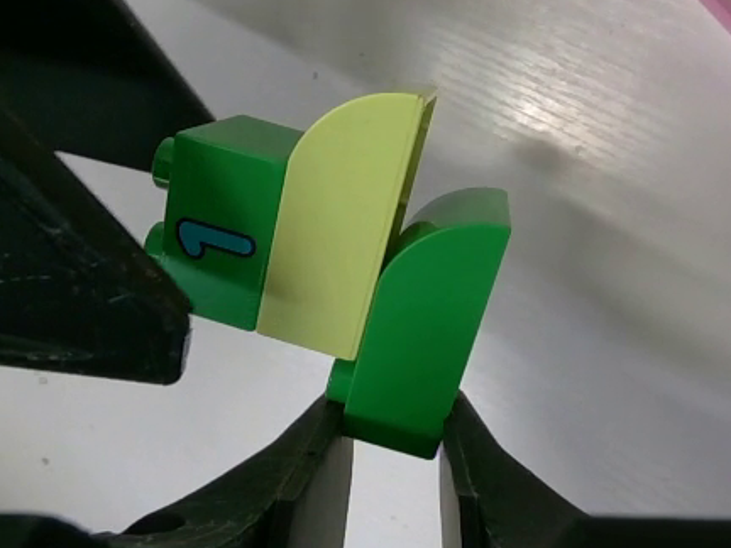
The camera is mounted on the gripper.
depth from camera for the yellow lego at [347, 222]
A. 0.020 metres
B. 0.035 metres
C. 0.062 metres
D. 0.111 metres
D
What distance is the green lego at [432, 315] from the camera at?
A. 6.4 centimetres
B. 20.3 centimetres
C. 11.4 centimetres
C
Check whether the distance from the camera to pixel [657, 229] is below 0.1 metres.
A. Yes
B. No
B
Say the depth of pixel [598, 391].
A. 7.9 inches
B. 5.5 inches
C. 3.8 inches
A
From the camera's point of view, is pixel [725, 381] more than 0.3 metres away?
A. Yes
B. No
B
